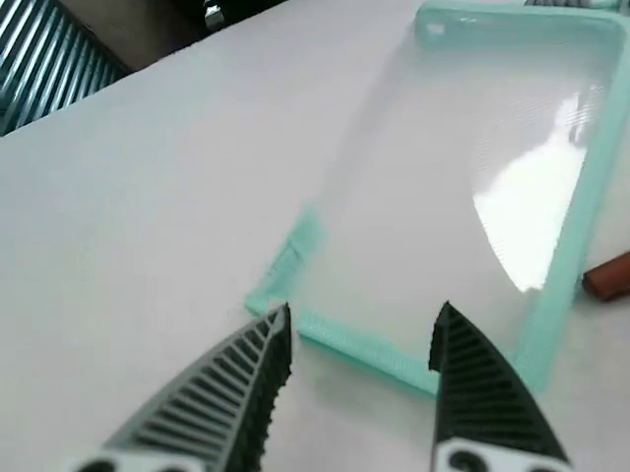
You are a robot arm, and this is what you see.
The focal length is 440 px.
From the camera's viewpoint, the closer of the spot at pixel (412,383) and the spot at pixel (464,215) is the spot at pixel (412,383).
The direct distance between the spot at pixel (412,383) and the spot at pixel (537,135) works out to 0.14 m.
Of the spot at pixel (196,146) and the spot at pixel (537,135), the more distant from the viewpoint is the spot at pixel (196,146).
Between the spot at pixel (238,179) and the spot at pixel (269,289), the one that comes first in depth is the spot at pixel (269,289).
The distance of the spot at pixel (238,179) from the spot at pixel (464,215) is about 0.15 m.
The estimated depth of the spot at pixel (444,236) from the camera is 0.22 m.
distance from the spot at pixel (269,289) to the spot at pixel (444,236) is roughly 0.10 m
